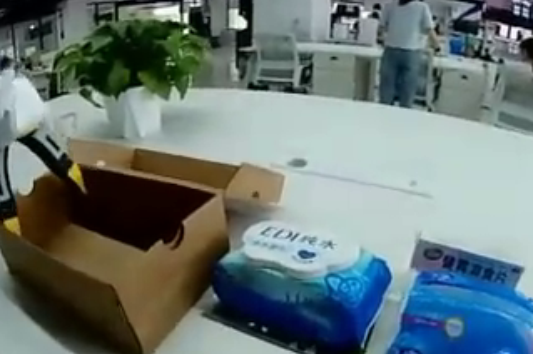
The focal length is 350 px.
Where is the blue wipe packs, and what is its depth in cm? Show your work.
Pixel: (301, 278)
Edges: (223, 257), (377, 318)
Span in the image = sqrt((377 - 223)^2 + (318 - 257)^2) = 166 px
True span ≈ 14.4 cm
Distance from the camera = focal length * true span / span in the image = 350 * 14.4 / 166 = 30.4 cm
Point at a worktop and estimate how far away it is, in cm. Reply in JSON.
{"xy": [451, 224], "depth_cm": 46.8}
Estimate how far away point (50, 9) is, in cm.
406.2
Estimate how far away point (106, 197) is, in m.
0.413
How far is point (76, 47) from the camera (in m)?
0.634
